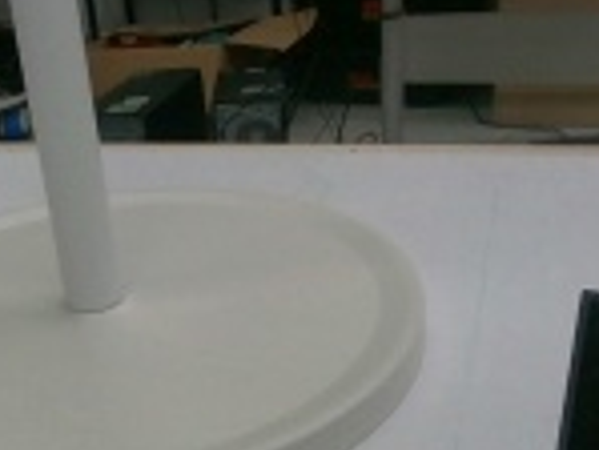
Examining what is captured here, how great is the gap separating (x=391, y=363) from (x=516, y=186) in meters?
0.17

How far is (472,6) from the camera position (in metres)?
2.59

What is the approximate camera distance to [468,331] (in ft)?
0.91

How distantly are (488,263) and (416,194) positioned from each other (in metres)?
0.07

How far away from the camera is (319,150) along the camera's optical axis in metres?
0.45

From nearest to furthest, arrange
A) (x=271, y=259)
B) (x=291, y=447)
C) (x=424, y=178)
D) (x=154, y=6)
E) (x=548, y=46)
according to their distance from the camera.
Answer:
(x=291, y=447)
(x=271, y=259)
(x=424, y=178)
(x=548, y=46)
(x=154, y=6)

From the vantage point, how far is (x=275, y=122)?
1.82 meters

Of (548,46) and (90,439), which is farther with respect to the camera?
(548,46)

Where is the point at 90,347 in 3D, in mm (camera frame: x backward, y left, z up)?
(-254, 62, -37)

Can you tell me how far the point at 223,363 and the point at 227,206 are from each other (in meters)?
0.12

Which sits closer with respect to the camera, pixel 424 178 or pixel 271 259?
pixel 271 259

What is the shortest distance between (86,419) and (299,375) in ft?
0.19

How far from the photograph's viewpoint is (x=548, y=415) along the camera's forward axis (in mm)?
234

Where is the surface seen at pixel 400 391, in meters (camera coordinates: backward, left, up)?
(-0.241, -0.026, -0.045)

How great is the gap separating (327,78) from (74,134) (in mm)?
2801

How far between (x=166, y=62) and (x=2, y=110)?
0.70 m

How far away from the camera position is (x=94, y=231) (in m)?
0.27

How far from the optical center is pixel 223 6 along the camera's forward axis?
3.35 meters

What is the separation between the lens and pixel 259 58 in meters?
2.57

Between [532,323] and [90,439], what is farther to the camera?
[532,323]

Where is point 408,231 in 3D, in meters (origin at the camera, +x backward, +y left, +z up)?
(-0.352, -0.040, -0.003)

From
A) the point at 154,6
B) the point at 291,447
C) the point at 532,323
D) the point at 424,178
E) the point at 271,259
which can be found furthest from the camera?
the point at 154,6

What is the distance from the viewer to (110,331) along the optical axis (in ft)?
0.86
